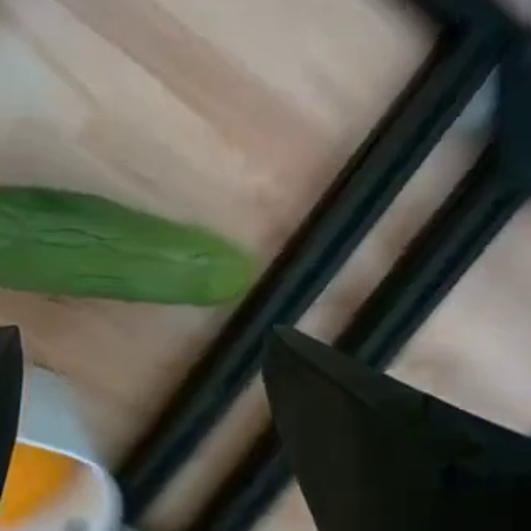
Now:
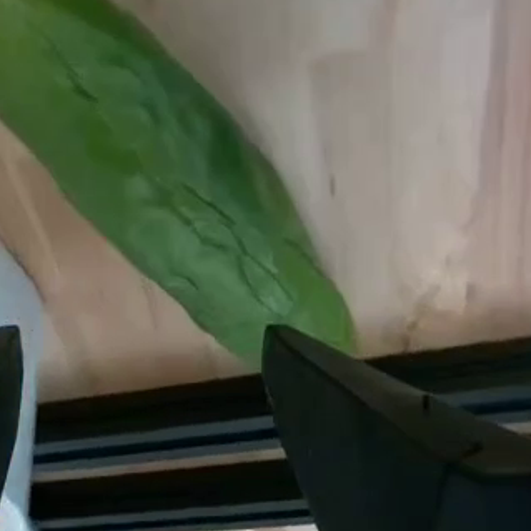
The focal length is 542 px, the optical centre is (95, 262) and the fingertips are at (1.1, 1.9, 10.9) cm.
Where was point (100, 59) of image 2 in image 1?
out of view
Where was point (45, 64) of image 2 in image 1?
out of view
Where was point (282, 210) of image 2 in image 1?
[112, 209]
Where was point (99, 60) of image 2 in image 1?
out of view
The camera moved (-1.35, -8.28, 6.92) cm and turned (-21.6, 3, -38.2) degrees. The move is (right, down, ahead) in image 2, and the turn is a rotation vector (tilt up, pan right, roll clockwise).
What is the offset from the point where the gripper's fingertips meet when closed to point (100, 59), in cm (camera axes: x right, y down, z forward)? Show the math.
In image 1: out of view, so can't triangulate
Depth ≈ 12.1 cm
Right of the camera = (x − centre x) × depth ÷ focal length = (100 − 95) × 12.1 ÷ 542 = 0.1 cm
Down from the camera = (y − centre y) × depth ÷ focal length = (59 − 262) × 12.1 ÷ 542 = -4.5 cm
Offset = (right, down, depth) − fingertips = (0.1, -4.5, 12.1) − (1.1, 1.9, 10.9) = (-1.0, -6.4, 1.2) cm
Is that point where the fingertips would close? no
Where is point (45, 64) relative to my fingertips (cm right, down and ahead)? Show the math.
In image 1: out of view, so can't triangulate
Depth ≈ 12.2 cm
Right of the camera = (x − centre x) × depth ÷ focal length = (45 − 95) × 12.2 ÷ 542 = -1.1 cm
Down from the camera = (y − centre y) × depth ÷ focal length = (64 − 262) × 12.2 ÷ 542 = -4.5 cm
Offset = (right, down, depth) − fingertips = (-1.1, -4.5, 12.2) − (1.1, 1.9, 10.9) = (-2.2, -6.4, 1.3) cm
Is that point where the fingertips would close? no
